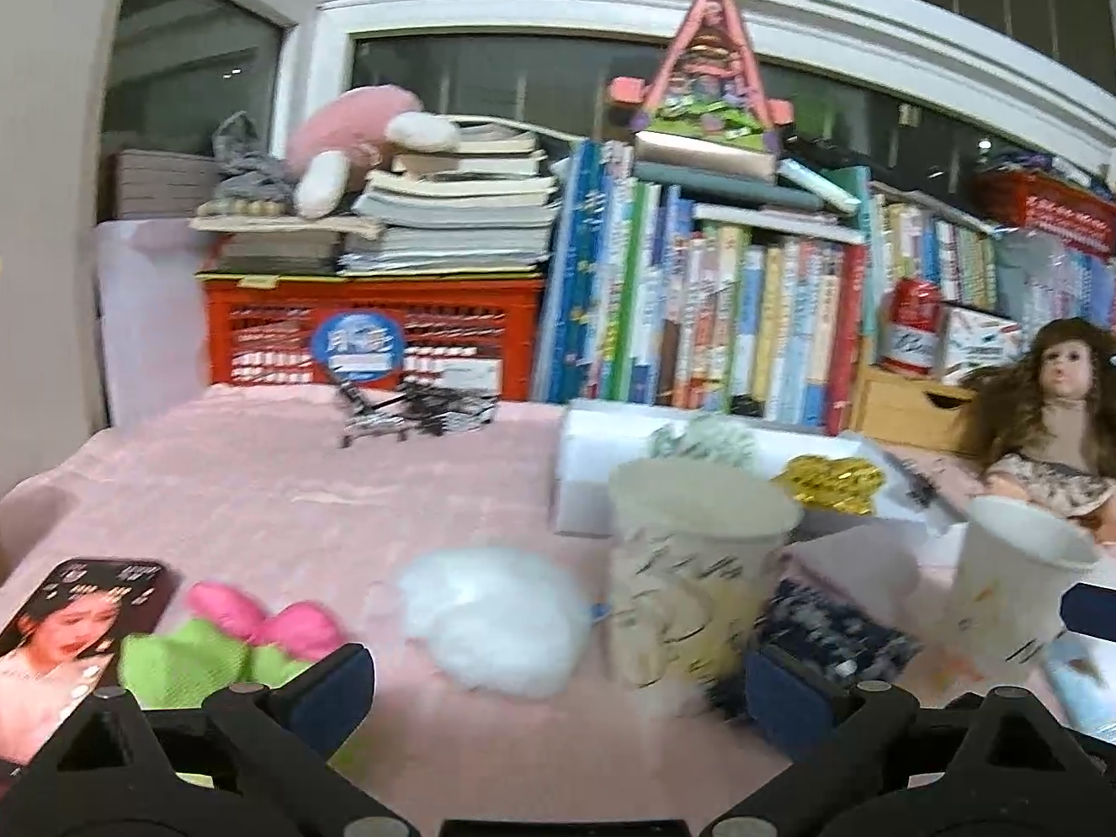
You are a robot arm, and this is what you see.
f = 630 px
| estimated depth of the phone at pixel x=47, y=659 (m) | 0.20 |
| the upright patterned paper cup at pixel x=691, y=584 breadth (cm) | 6 |
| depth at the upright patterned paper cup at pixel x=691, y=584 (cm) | 22 |
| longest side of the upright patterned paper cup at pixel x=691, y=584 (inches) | 4 |
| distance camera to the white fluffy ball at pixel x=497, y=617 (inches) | 10 |
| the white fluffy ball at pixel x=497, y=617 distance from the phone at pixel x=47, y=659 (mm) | 208 |
